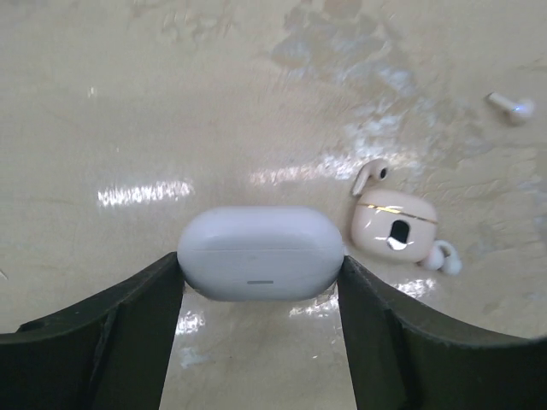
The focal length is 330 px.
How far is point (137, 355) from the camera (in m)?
0.092
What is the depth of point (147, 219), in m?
0.223
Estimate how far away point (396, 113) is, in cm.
23.6
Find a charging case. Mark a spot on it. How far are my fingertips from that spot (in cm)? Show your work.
Where the fingertips would meet: pixel (260, 262), depth ≈ 14.8 cm
Charging case: pixel (240, 252), depth ≈ 12.2 cm
Ahead = object depth - fingertip depth = 12.2 - 14.8 = -2.6 cm
Right of the fingertips ≈ -0.6 cm
Down from the fingertips ≈ -0.8 cm
Straight-line distance = √(ahead² + right² + down²) = √((-2.6)² + (-0.6)² + (-0.8)²) = 2.8 cm
